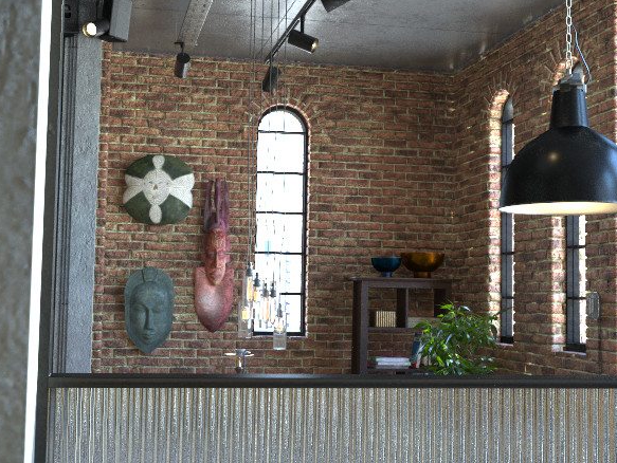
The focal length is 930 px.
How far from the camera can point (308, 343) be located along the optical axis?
7.05m

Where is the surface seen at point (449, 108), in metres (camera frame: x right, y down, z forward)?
(1.11, -0.97, 7.43)

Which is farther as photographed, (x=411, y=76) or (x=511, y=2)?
(x=411, y=76)

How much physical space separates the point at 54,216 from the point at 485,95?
616 cm

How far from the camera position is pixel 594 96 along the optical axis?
210 inches

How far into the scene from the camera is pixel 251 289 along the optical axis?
17.4 feet

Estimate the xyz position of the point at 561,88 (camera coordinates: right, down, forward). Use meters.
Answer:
(0.95, -0.54, 3.55)

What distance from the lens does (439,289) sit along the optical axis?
23.2 ft

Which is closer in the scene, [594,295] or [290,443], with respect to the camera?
[290,443]

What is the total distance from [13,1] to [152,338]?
6.06 metres

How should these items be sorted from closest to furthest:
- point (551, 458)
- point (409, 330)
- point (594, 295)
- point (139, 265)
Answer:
point (551, 458) < point (594, 295) < point (139, 265) < point (409, 330)

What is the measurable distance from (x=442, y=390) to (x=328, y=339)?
6.10 metres

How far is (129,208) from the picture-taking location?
22.1 feet

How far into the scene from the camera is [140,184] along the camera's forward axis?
6.71 meters

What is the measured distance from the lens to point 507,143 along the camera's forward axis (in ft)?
22.2

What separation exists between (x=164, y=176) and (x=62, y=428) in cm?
591

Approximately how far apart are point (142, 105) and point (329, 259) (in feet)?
6.00

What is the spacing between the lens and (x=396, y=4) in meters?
5.77

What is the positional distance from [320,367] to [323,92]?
2105 millimetres

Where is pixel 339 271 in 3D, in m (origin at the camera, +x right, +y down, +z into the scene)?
(0.23, 0.30, 7.13)

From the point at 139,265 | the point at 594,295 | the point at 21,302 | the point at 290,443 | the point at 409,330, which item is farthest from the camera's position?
the point at 409,330

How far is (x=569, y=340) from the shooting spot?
5757 mm

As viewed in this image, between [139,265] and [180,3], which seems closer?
[180,3]
